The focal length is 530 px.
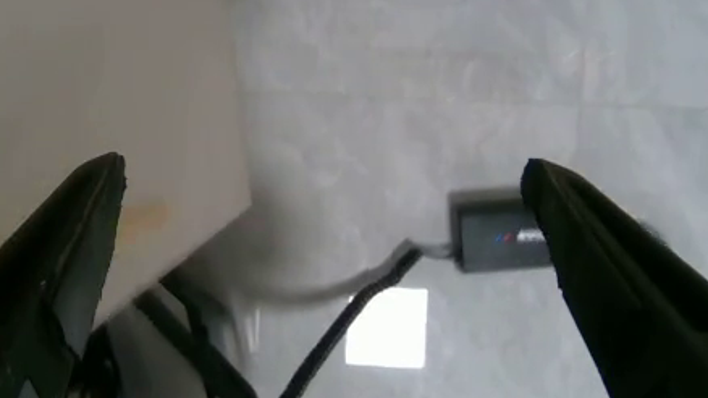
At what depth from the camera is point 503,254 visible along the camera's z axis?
76.7 cm

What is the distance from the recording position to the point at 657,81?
78.6 centimetres

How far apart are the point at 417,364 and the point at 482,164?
31.0 centimetres

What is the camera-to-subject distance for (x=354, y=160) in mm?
767

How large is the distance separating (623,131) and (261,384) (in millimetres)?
648

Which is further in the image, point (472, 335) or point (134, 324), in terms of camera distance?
point (472, 335)

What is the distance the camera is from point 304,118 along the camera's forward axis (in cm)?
75.4

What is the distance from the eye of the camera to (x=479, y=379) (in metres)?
0.820

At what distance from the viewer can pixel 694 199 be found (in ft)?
2.678

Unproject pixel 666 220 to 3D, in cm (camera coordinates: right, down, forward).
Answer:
(44.2, 3.0, 81.8)

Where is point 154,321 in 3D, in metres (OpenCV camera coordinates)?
(-0.224, 0.137, 0.574)

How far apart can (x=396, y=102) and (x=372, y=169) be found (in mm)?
100

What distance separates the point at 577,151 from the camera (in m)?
0.788

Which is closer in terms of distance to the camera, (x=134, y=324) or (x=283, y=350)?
(x=134, y=324)

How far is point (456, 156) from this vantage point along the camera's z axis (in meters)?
0.775

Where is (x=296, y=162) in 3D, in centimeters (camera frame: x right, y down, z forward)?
(-8.5, -5.3, 76.2)

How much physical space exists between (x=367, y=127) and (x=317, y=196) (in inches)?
4.84

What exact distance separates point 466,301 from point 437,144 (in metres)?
0.230

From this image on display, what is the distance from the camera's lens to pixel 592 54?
77.4 centimetres

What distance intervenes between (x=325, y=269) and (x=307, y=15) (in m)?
0.367
